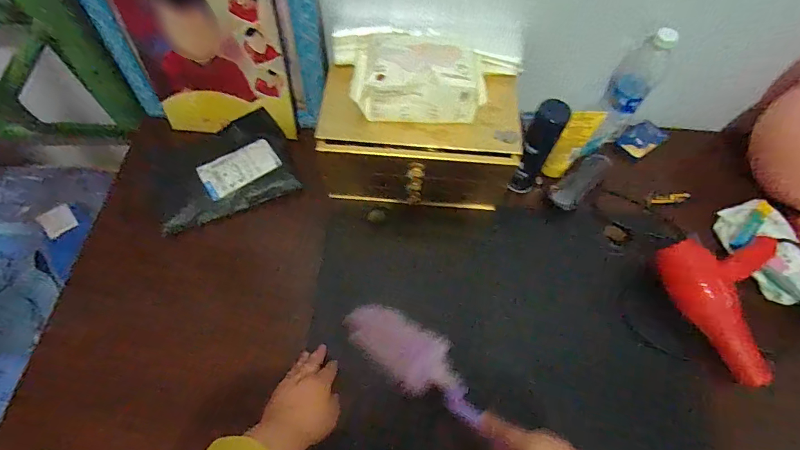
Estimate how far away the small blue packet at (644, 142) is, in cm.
80.3
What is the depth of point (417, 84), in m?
0.549
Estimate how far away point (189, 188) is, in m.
0.704
